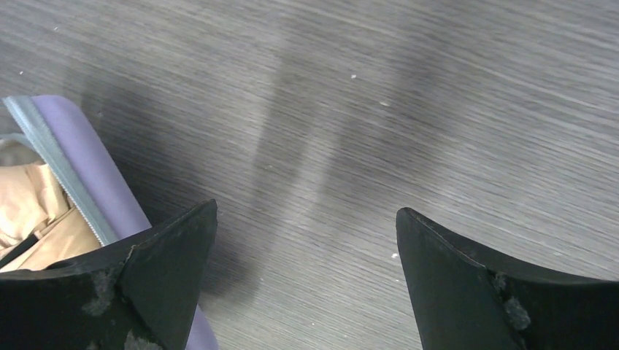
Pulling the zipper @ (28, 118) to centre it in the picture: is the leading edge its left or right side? Right.
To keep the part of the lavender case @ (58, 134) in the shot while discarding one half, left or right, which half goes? Right.
